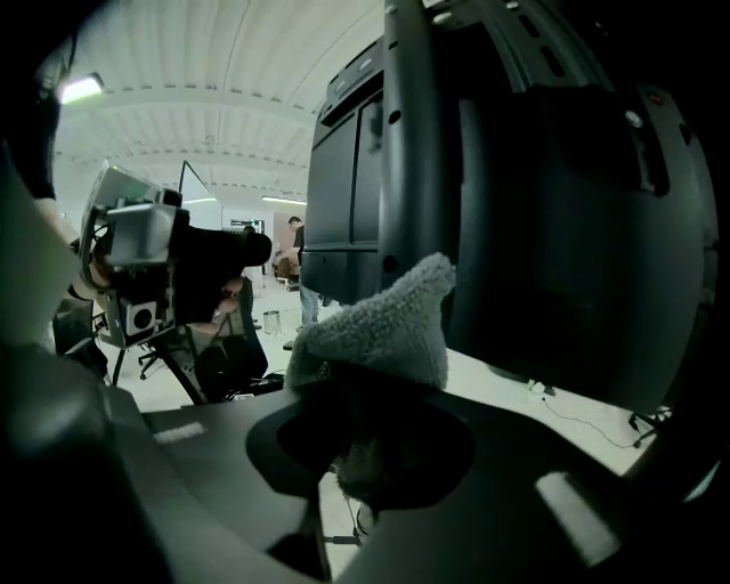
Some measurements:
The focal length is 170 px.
Tell me how far into the scene the cloth at pixel column 382, row 325 sits, measured from the camera. 8.9 centimetres.
Tell me how far into the scene pixel column 366, row 343 sits, measured from the camera. 9.0 centimetres.
Tell me how far into the scene pixel column 257, row 390 sits, measured from the camera. 54.8 centimetres.
Tell me how far into the scene pixel column 495, row 391 sits, measured from the camera. 122.6 centimetres.
